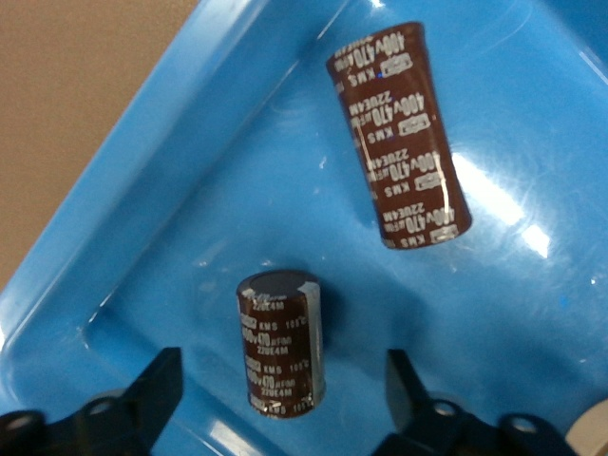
The z-distance from the camera to the capacitor at pixel (280, 342) is 121 mm.
In reality, the capacitor at pixel (280, 342) is 27 mm wide.
The true length of the capacitor at pixel (280, 342), not its pixel size, is 52 mm.
